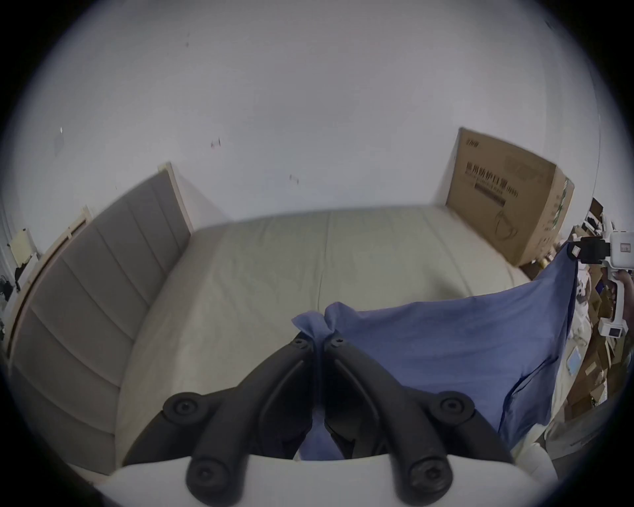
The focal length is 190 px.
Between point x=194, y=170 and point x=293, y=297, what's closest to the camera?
point x=293, y=297
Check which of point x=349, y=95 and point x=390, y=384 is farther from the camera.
point x=349, y=95
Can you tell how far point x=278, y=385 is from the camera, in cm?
6.1
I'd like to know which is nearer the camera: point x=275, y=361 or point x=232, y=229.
point x=275, y=361
